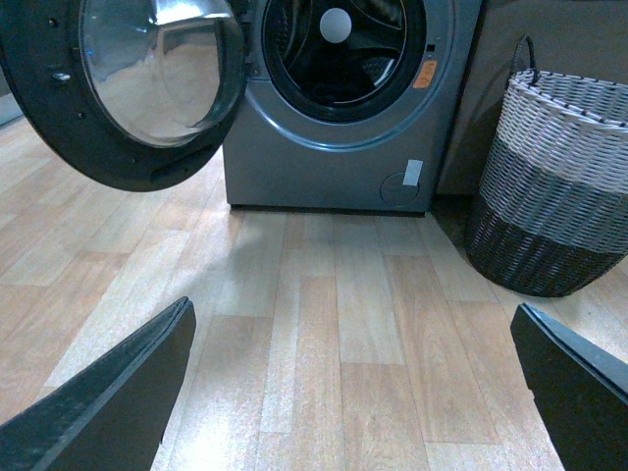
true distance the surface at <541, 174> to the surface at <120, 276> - 37 inches.
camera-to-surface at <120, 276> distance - 36 inches.
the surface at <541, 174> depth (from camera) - 31 inches.
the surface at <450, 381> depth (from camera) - 28 inches.
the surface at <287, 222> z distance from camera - 45 inches.
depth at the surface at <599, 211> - 30 inches.
